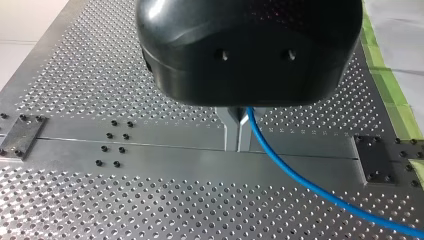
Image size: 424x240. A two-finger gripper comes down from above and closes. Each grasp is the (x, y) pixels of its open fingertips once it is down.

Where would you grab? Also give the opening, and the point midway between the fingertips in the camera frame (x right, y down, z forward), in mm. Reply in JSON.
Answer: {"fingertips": [[351, 203], [361, 233]], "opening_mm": 37, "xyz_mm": [163, 103, 354]}

